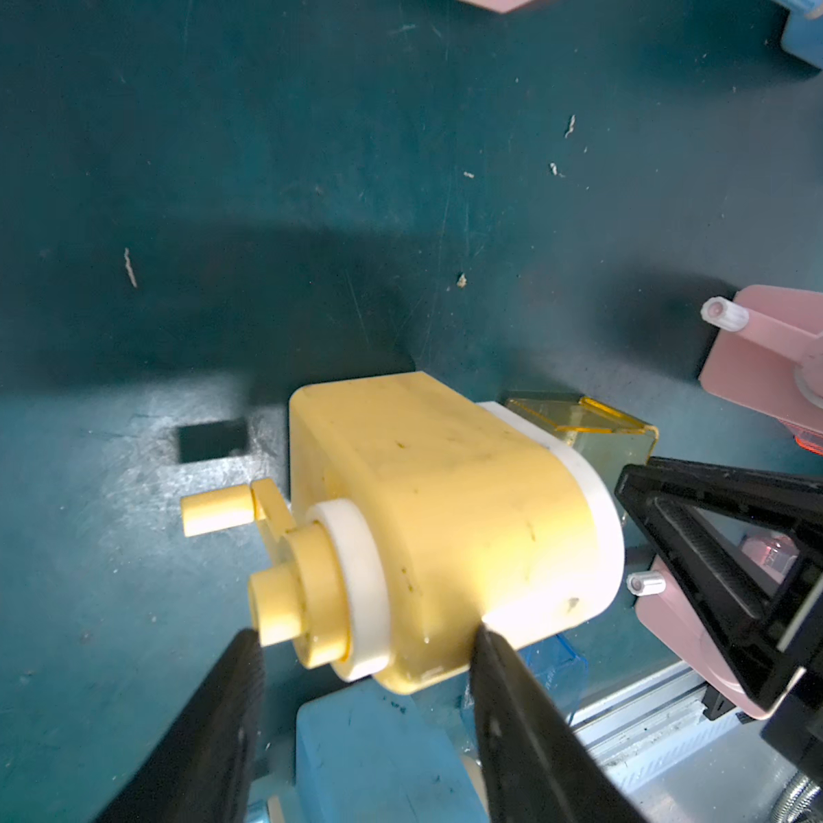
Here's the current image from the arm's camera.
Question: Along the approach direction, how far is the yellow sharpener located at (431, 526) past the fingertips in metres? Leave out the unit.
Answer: 0.008

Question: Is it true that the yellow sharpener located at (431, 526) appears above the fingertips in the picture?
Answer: yes

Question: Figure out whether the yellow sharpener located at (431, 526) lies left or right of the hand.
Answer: right

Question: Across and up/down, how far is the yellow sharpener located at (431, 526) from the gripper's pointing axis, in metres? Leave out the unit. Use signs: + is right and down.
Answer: (0.012, -0.028)

